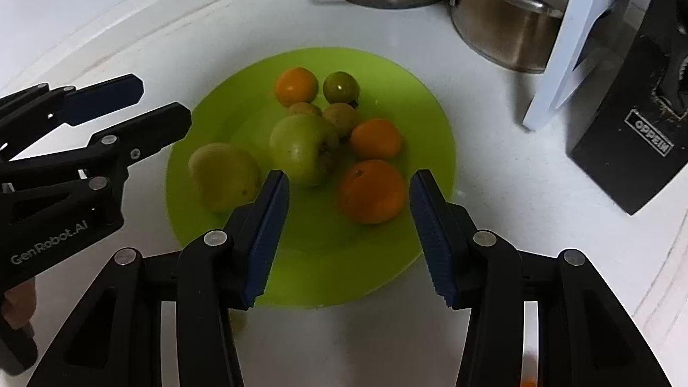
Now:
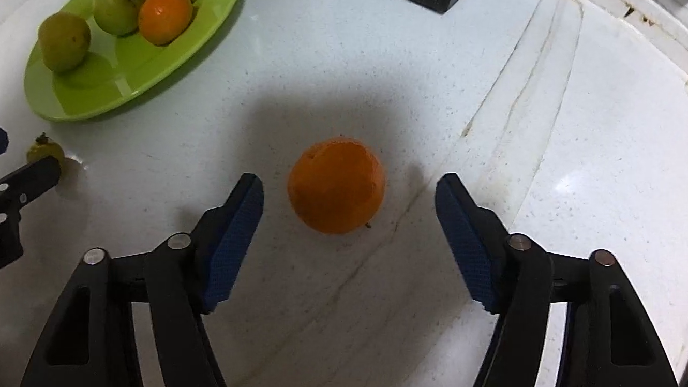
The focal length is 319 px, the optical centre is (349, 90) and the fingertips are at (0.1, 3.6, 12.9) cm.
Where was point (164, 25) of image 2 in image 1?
[376, 215]
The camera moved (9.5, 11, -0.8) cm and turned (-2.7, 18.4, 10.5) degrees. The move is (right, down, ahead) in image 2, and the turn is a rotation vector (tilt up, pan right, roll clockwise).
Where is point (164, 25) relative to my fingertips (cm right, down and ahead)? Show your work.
Same point in image 1: (376, 215)
Lens distortion: too large to triangulate
Depth ≈ 18.5 cm
Right of the camera ≈ -12.4 cm
Down from the camera ≈ -4.4 cm
Offset = (right, down, depth) - fingertips = (-12.4, -4.4, 18.5) - (0.1, 3.6, 12.9) = (-12.5, -8.0, 5.6) cm
If I closed now, would that point be between the fingertips? no
